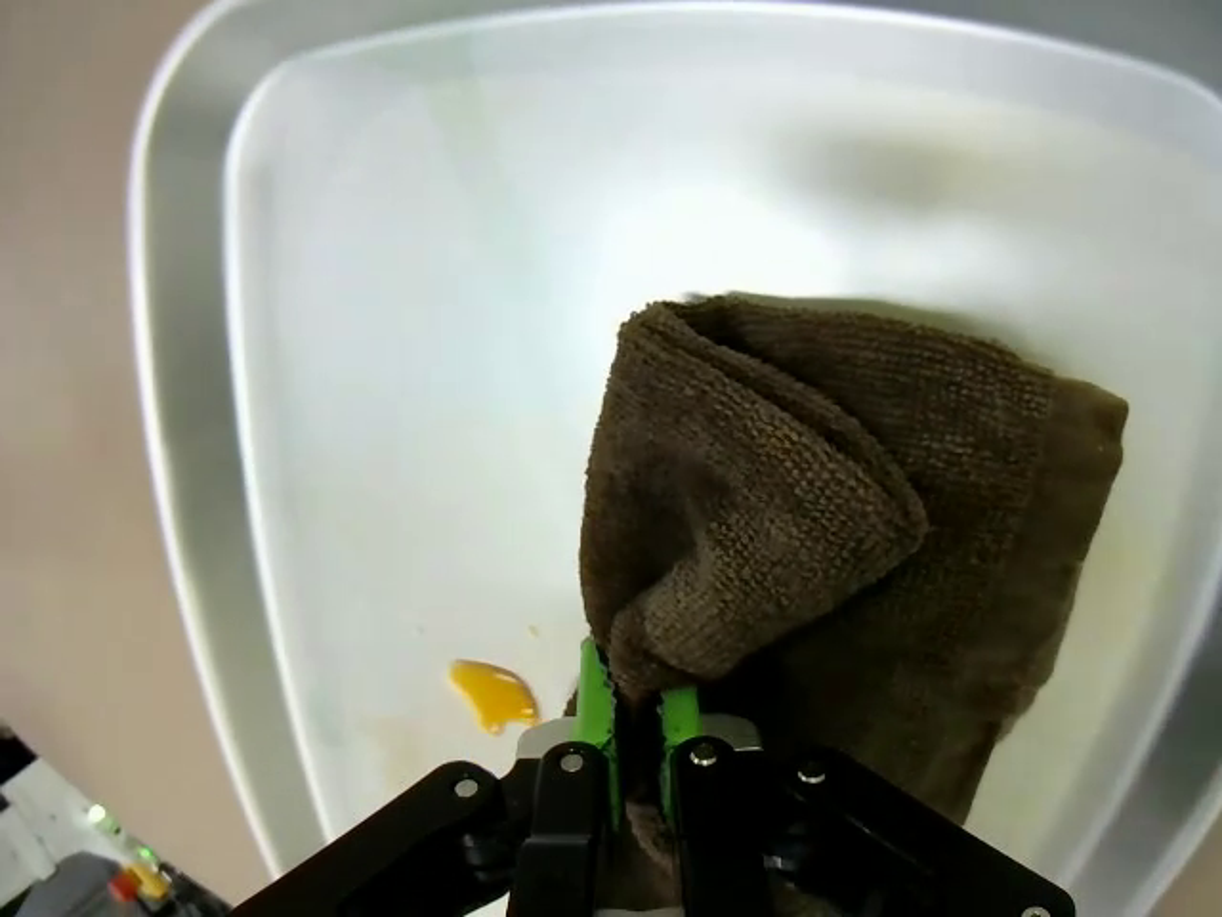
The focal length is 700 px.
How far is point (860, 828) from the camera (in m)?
0.08
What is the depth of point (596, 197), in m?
0.14
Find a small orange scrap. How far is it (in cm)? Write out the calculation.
Location: (491, 694)
Edge pixels: (474, 661), (516, 725)
Apparent size = √((516 - 474)² + (725 - 661)²) = 77 px
Physical size ≈ 2.4 cm
Depth = focal length · physical size / apparent size = 700 · 2.4 / 77 = 21.8 cm
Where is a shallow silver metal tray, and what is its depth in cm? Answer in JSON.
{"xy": [380, 287], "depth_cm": 17.9}
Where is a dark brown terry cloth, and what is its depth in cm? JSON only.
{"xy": [841, 516], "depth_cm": 10.5}
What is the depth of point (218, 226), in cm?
19.7
